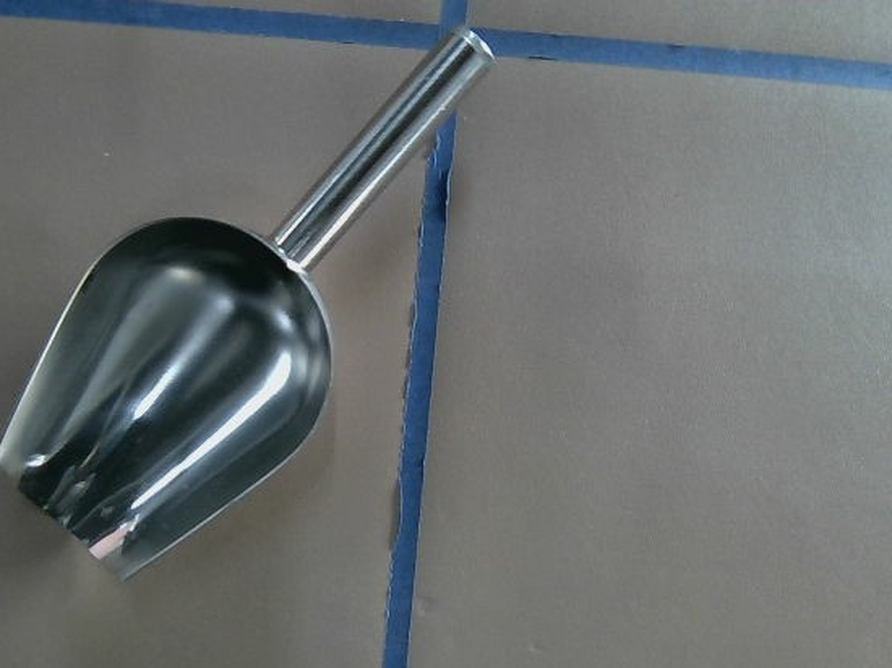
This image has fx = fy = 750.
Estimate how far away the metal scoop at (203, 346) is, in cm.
27.5
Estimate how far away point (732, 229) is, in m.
0.30
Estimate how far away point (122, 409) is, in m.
0.28
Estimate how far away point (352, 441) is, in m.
0.30
